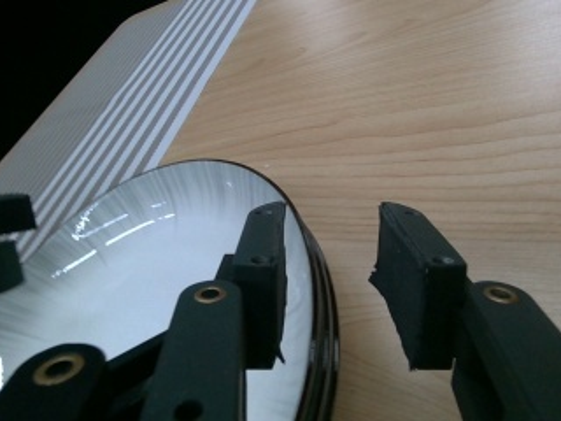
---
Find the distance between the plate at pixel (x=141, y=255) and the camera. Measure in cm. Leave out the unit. 20.6
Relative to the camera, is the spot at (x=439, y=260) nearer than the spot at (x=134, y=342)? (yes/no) Yes.
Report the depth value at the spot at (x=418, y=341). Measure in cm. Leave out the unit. 7.6
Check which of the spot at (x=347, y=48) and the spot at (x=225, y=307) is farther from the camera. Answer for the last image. spot at (x=347, y=48)
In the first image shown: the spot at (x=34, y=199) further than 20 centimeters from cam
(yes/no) Yes.
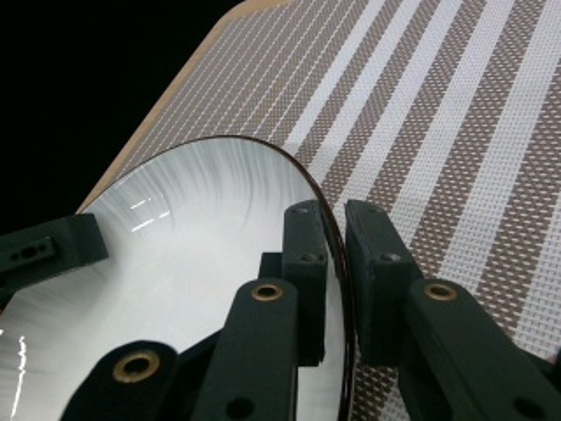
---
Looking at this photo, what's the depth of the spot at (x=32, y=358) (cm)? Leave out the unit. 17.7
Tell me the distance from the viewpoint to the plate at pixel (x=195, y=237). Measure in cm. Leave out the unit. 17.5
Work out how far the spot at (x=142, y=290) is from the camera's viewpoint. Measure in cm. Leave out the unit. 17.9
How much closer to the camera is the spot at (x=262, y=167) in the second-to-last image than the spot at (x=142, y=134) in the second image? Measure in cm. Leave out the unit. 4.7
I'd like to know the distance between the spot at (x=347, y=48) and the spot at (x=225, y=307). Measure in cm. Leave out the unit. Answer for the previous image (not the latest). 25.8
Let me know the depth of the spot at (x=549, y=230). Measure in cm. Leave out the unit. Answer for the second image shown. 9.5
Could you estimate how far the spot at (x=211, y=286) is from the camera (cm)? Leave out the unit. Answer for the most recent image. 15.7
